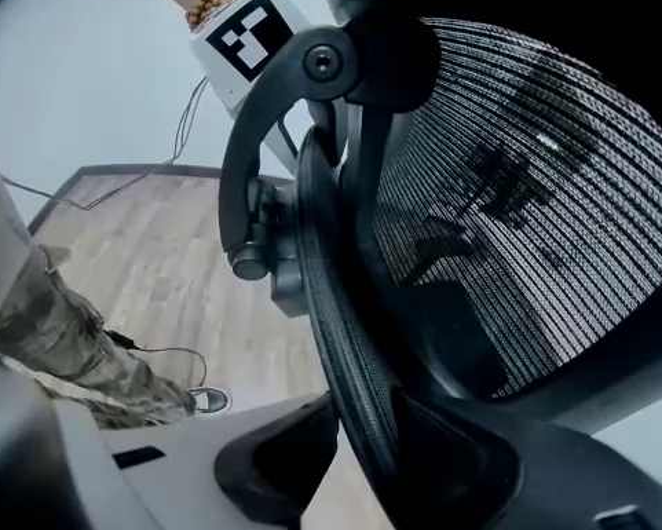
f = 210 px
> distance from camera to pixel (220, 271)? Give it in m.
1.09m
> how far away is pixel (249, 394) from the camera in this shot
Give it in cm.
75cm
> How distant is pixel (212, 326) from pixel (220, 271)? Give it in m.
0.32m
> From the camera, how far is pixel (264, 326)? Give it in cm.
96cm
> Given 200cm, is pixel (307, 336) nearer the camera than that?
yes
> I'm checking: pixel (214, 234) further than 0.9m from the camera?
yes
